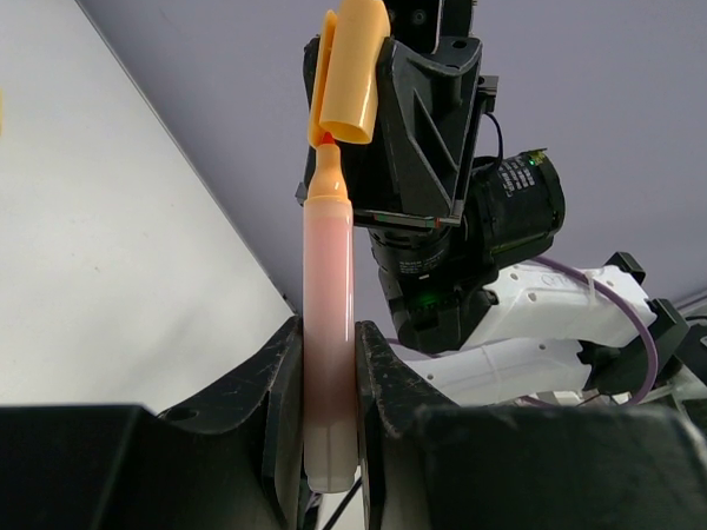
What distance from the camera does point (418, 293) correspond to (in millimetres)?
322

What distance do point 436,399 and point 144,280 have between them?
427 mm

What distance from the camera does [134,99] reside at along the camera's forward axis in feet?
1.96

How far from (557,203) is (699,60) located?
50.9cm

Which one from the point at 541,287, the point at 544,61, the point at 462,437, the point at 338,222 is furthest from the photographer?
the point at 544,61

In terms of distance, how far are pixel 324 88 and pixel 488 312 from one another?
25.5 cm

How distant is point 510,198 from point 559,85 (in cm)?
44.3

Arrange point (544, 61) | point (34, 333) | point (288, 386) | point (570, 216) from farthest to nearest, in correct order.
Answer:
1. point (570, 216)
2. point (544, 61)
3. point (34, 333)
4. point (288, 386)

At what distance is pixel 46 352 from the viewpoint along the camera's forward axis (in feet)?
1.04

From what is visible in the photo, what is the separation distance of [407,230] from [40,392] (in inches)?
10.45

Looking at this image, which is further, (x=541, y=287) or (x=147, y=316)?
(x=147, y=316)

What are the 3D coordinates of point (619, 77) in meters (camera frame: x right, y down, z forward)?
(0.358, -0.253, 0.624)

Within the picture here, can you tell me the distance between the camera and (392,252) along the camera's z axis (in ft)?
0.96

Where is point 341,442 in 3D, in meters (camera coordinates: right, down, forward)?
(-0.001, 0.017, 0.044)

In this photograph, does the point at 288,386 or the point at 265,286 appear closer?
the point at 288,386

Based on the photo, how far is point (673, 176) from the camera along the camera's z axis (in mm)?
663

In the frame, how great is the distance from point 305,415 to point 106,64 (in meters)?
0.64

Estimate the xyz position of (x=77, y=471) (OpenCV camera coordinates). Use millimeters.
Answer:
(-19, 15, 32)

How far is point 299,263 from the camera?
763 mm

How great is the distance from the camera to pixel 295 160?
705 millimetres

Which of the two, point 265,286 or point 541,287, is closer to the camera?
point 541,287

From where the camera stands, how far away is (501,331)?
375 millimetres

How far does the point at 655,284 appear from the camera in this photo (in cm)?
72.6
